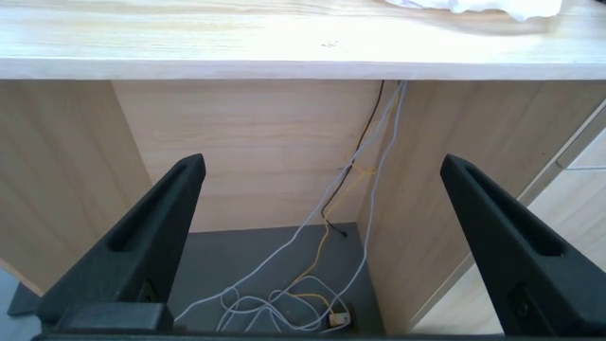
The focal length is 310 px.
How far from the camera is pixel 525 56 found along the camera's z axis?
0.967 feet

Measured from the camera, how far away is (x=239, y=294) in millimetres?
1075

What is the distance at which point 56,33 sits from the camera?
11.00 inches

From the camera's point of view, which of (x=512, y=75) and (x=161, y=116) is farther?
(x=161, y=116)

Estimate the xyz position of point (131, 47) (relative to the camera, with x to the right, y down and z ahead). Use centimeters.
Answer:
(-14.7, -11.4, 26.6)

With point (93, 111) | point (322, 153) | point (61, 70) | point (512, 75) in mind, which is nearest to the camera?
point (61, 70)

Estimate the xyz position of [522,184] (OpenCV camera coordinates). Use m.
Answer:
(0.346, 0.006, 0.484)

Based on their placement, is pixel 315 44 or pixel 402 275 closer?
pixel 315 44

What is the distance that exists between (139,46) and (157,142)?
68.4 cm

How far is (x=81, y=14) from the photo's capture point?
305 millimetres

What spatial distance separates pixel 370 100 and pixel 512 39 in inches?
21.99

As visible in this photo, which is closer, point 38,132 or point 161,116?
point 38,132

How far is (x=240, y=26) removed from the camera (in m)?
0.301

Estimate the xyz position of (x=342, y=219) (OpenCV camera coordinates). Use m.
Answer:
(0.163, 0.158, 1.248)

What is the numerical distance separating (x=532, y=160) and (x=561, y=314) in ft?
1.597

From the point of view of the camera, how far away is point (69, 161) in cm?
60.2

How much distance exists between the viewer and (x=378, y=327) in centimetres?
104.3

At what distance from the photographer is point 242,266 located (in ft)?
3.724

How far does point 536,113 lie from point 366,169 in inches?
24.54

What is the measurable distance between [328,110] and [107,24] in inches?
25.25

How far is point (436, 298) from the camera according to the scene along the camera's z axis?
72.9 centimetres

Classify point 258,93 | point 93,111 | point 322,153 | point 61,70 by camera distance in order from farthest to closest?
point 322,153, point 258,93, point 93,111, point 61,70

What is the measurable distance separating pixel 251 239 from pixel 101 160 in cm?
62.2
